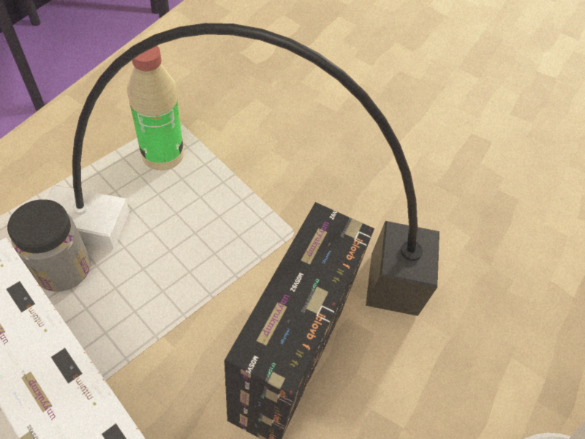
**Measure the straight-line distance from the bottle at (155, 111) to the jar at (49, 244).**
185 mm

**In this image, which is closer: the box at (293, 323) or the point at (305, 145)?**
the box at (293, 323)

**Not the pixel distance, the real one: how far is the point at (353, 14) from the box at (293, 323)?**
645 mm

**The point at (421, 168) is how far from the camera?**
743 mm

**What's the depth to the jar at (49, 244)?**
529 mm

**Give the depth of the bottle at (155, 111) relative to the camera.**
617 mm

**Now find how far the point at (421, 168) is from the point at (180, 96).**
343 mm

